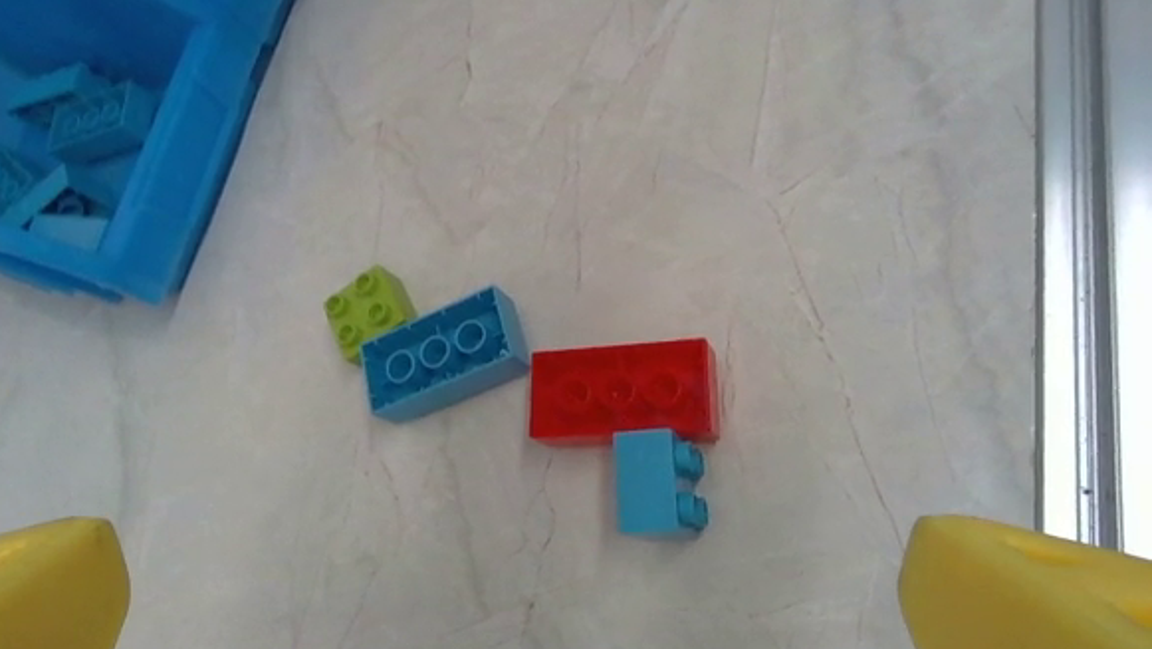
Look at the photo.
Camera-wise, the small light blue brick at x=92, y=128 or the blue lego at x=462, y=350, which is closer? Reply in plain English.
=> Between the small light blue brick at x=92, y=128 and the blue lego at x=462, y=350, the lens is nearest to the blue lego.
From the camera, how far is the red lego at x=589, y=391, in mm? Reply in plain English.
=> The camera sees the red lego at x=589, y=391 at a depth of 274 millimetres.
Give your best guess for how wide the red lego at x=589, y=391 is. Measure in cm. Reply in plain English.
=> The width across the red lego at x=589, y=391 works out to 2.9 centimetres.
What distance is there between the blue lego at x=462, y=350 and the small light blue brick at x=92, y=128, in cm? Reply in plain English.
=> The distance of the blue lego at x=462, y=350 from the small light blue brick at x=92, y=128 is about 29.7 centimetres.
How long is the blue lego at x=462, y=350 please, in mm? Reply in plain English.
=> Along its longest axis, the blue lego at x=462, y=350 measures 67 millimetres.
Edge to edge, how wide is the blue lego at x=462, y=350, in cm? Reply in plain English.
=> A gripper closing on the blue lego at x=462, y=350 needs an opening of about 3.5 centimetres.
